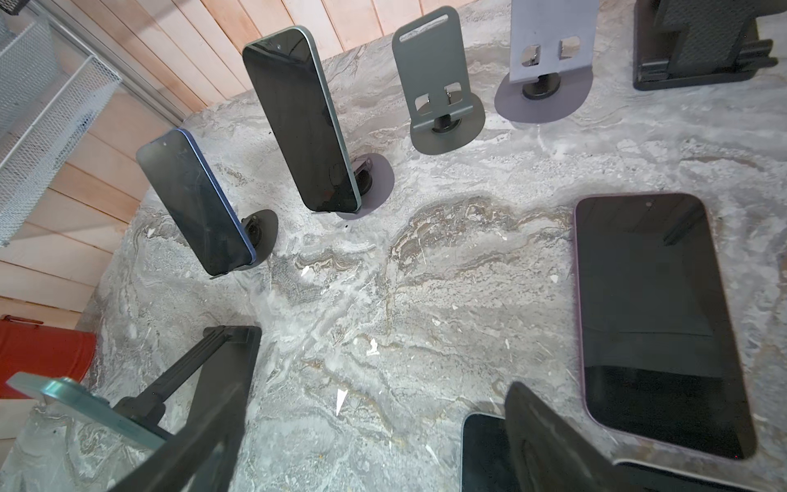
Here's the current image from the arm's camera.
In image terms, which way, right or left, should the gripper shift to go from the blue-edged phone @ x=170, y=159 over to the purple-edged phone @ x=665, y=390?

right

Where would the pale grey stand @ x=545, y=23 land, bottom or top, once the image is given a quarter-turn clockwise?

bottom

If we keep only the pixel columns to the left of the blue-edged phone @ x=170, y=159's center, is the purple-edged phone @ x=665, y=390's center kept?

no

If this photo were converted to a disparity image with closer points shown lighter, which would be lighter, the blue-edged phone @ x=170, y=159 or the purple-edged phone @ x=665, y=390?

the purple-edged phone

